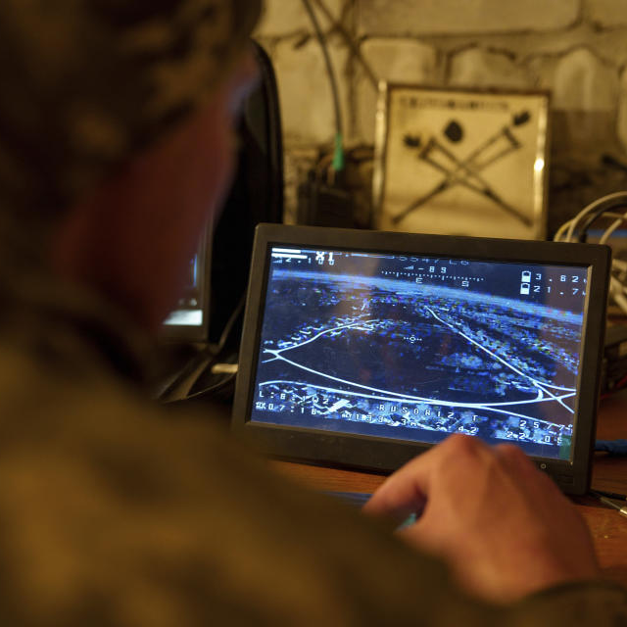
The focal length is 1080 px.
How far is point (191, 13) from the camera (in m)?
0.433
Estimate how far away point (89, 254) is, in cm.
44.6
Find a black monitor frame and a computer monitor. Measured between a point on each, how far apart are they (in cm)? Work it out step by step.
Black monitor frame: at (435, 248), depth ≈ 74.2 cm
Computer monitor: at (421, 346), depth ≈ 73.5 cm
Offset in the image plane ≈ 6.8 cm
Depth offset = 74.2 - 73.5 = 0.7 cm
Distance = sqrt(offset in the image plane^2 + depth offset^2) = sqrt(6.8^2 + 0.7^2) = 6.8 cm
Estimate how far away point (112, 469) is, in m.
0.407
